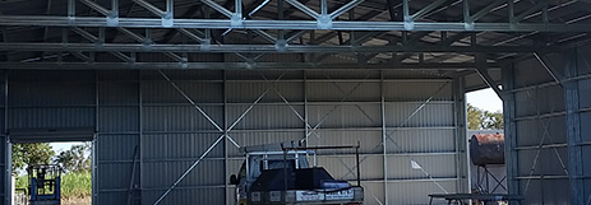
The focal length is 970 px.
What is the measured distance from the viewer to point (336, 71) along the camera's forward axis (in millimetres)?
30212

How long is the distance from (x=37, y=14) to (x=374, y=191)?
12.9m

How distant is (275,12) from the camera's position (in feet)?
82.7

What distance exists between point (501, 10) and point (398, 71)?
316 inches

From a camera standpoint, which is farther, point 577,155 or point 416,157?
point 416,157

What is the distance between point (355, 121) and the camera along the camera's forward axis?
30.3 meters

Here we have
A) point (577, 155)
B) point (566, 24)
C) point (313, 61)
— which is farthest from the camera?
point (313, 61)

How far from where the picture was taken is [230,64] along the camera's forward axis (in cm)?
2528

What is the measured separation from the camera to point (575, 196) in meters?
24.0

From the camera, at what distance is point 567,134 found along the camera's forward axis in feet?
79.6

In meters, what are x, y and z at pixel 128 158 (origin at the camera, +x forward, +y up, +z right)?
(28.65, -1.64, -4.87)

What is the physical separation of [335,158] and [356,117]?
1.47m

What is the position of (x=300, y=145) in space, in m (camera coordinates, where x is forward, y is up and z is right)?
(24.19, -1.08, 0.13)

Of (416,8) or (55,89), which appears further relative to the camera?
(55,89)

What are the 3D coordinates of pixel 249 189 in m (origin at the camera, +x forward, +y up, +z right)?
(21.38, -1.90, -1.00)

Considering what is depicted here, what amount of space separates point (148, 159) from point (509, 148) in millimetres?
10461

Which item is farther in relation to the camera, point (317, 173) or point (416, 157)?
point (416, 157)

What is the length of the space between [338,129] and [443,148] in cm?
349

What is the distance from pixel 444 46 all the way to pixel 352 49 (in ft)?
7.26

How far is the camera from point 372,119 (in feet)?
99.7

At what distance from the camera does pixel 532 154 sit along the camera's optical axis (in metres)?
26.4

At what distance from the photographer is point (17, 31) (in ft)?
76.5

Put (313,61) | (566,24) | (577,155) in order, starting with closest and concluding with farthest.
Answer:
1. (566,24)
2. (577,155)
3. (313,61)
